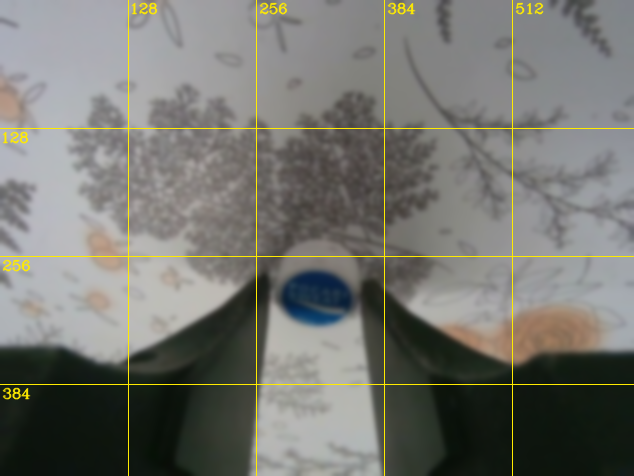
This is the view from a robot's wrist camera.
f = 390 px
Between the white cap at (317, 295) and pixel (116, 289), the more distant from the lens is pixel (116, 289).
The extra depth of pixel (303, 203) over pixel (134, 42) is 0.023 meters.
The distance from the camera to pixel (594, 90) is 0.109 meters.
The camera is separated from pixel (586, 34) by 0.102 meters.
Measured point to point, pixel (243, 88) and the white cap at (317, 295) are 0.069 meters apart.
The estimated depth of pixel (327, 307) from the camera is 0.134 meters.
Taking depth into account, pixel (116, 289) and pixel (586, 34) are 0.179 meters apart.
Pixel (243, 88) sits 0.115 meters from the camera.
